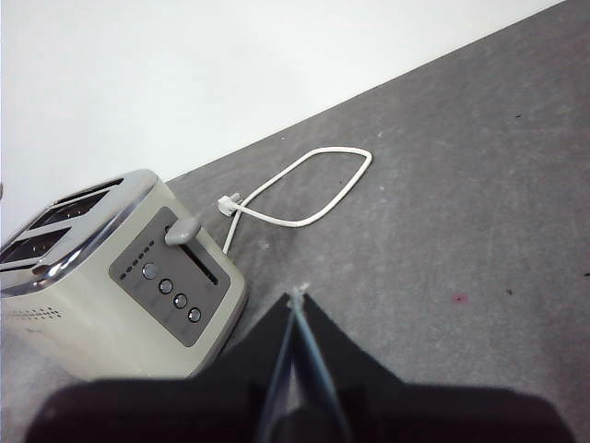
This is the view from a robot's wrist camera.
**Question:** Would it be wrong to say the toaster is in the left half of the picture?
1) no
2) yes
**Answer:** 1)

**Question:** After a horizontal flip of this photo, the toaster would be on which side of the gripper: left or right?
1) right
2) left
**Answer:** 1)

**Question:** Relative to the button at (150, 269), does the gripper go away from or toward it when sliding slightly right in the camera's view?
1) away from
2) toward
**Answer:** 1)

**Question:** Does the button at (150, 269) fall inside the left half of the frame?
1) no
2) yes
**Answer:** 2)

